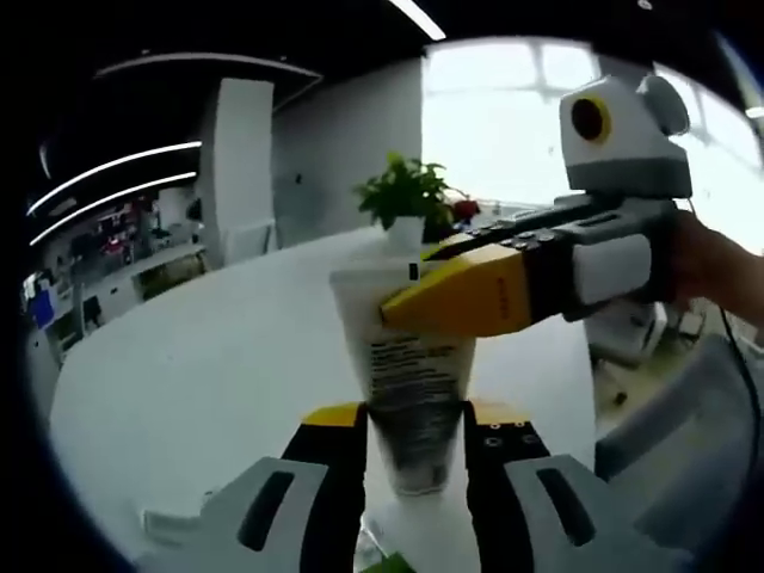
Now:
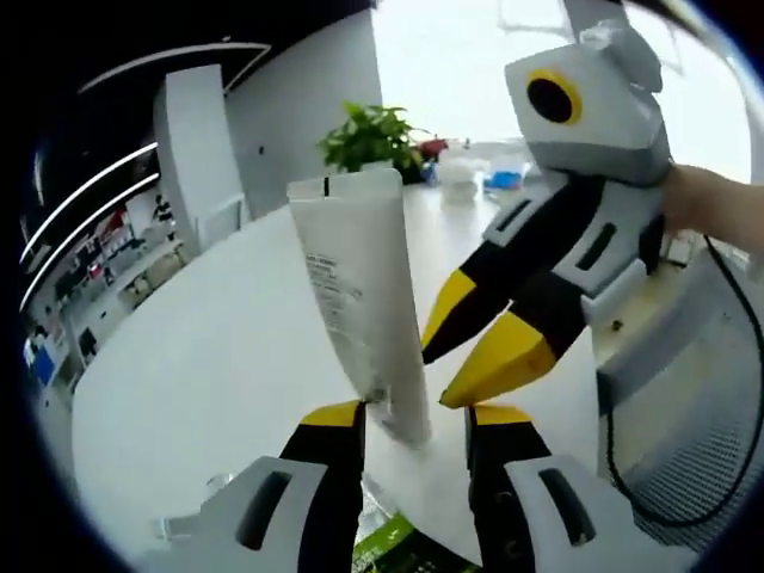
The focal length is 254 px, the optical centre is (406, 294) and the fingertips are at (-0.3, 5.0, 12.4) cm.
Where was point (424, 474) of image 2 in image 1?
[428, 518]
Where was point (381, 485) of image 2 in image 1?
[382, 527]
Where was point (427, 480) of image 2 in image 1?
[431, 524]
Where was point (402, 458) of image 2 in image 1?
[406, 505]
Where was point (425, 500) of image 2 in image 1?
[427, 542]
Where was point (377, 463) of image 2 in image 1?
[382, 506]
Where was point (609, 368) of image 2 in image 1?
[608, 438]
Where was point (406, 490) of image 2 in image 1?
[407, 533]
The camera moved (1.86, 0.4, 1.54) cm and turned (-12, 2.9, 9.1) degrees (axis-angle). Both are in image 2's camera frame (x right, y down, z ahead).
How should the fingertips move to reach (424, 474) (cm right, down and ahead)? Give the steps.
Match in image 1: (428, 518)
Lens distortion: too large to triangulate
Estimated depth: about 15.0 cm
Right of the camera: about 1.3 cm
Down from the camera: about 13.1 cm
Offset = (right, down, depth) - fingertips = (1.3, 13.1, 15.0) - (-0.3, 5.0, 12.4) = (1.6, 8.1, 2.6) cm
Between the fingers? no
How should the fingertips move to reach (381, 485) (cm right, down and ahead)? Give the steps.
Match in image 1: (382, 527)
Lens distortion: too large to triangulate
Estimated depth: about 14.5 cm
Right of the camera: about -1.9 cm
Down from the camera: about 13.8 cm
Offset = (right, down, depth) - fingertips = (-1.9, 13.8, 14.5) - (-0.3, 5.0, 12.4) = (-1.6, 8.8, 2.1) cm
Between the fingers? no
